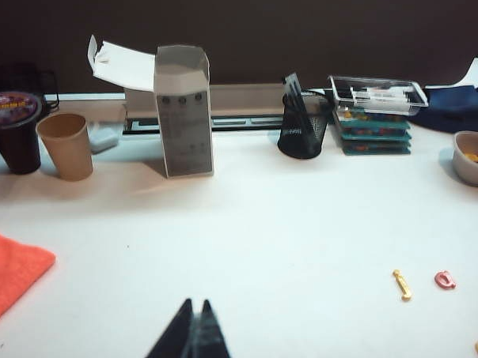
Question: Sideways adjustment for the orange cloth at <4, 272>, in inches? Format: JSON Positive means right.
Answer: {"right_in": -10.6}

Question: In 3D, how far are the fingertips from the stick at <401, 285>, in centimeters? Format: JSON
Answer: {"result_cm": 44.3}

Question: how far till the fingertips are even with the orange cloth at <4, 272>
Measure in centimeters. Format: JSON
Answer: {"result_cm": 25.5}

